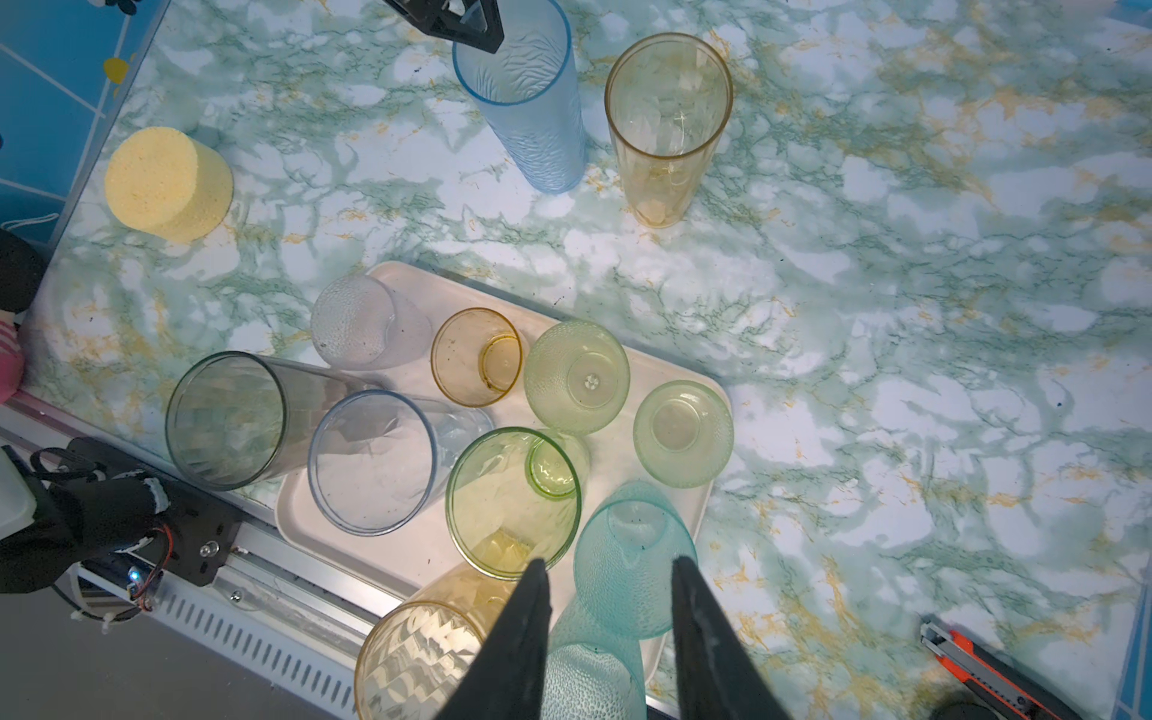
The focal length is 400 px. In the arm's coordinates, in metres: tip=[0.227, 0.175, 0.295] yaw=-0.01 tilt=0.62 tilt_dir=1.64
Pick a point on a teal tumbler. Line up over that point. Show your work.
Teal tumbler: pixel (633, 536)
Where the gripper would land: (620, 454)
Error right in the image ≈ 0.010 m
Error up in the image ≈ -0.036 m
Image right, in the arm's axes = (cos(yaw), sin(yaw)) = (cos(-0.01), sin(-0.01)) = (1.000, -0.010)
Image up, in the arm's axes = (-sin(yaw), cos(yaw)) = (0.010, 1.000)
Move = error right × image right + error up × image up = 0.010 × (1.000, -0.010) + (-0.036) × (0.010, 1.000) = (0.010, -0.036) m
Target = tip + move = (0.227, 0.175) + (0.010, -0.036) = (0.237, 0.139) m
Distance to move = √(0.010² + (-0.036)²) = 0.037 m
Already lined up (within 0.02 m)? 0.037 ≥ 0.02, so no
